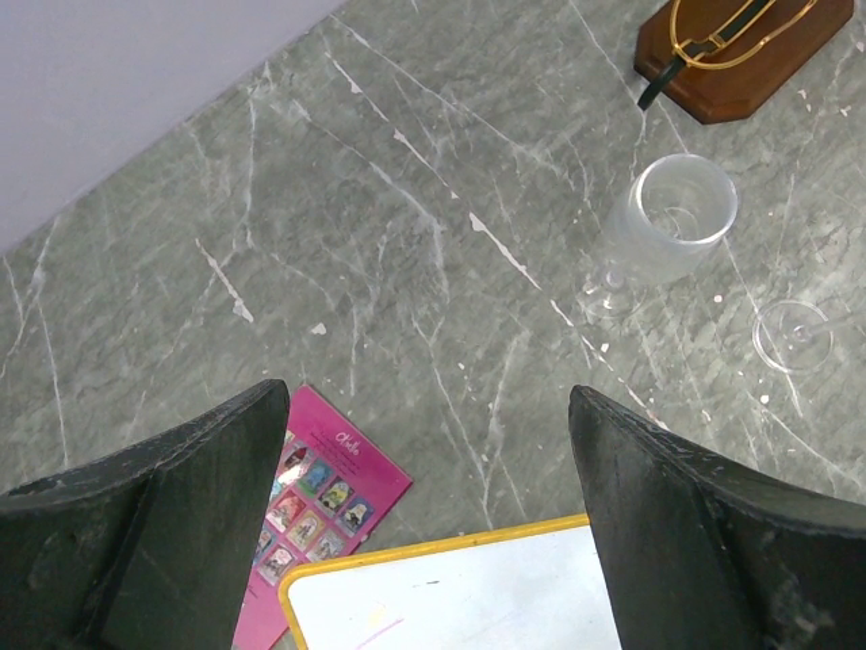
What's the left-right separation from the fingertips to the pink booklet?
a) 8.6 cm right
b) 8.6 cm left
b
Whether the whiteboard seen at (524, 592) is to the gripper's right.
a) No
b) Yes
b
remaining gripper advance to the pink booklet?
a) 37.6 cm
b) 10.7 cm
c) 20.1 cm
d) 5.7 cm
b
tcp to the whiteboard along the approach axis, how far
0.6 cm
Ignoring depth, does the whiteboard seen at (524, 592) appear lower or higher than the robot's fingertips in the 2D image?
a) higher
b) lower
b
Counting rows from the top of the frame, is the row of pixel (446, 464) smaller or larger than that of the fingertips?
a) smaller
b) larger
b
